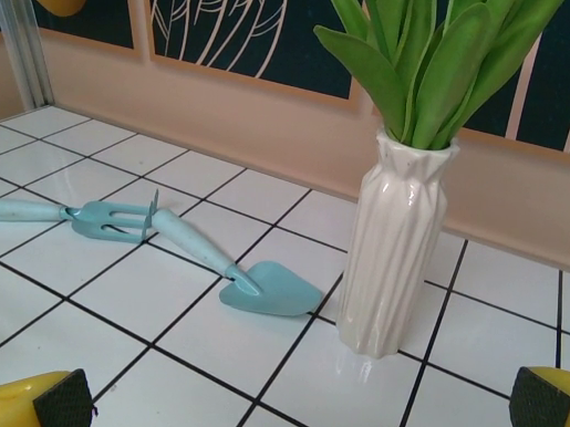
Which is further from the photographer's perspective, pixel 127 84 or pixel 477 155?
pixel 127 84

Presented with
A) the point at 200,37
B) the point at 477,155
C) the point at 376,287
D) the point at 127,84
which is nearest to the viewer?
the point at 376,287

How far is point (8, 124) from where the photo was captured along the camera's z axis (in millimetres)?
685

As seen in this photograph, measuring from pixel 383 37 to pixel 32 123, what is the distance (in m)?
0.65

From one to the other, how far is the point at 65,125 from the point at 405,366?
0.62m

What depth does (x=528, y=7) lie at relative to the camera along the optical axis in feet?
0.68

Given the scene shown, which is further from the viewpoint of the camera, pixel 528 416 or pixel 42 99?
pixel 42 99

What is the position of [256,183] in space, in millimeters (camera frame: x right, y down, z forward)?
(-37, -39, 577)

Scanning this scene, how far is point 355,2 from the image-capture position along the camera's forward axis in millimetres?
255

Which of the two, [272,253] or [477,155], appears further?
[477,155]

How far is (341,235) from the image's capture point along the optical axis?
490 millimetres

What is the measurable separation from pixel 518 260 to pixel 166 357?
0.38 m

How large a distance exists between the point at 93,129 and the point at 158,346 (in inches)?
17.91

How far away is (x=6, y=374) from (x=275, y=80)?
1.417ft

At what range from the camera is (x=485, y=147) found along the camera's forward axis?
0.48 meters

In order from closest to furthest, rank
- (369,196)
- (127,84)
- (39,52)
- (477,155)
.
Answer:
(369,196) → (477,155) → (127,84) → (39,52)

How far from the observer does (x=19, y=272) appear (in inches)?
16.22

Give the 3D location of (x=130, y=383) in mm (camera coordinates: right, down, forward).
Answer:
(-115, 126, 320)

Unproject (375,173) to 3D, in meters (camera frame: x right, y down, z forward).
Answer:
(0.059, -0.026, 0.284)

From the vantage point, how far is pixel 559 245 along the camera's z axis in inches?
19.07

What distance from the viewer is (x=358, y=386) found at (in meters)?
0.33

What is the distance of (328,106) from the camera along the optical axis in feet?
1.81

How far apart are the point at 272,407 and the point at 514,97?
0.38 metres
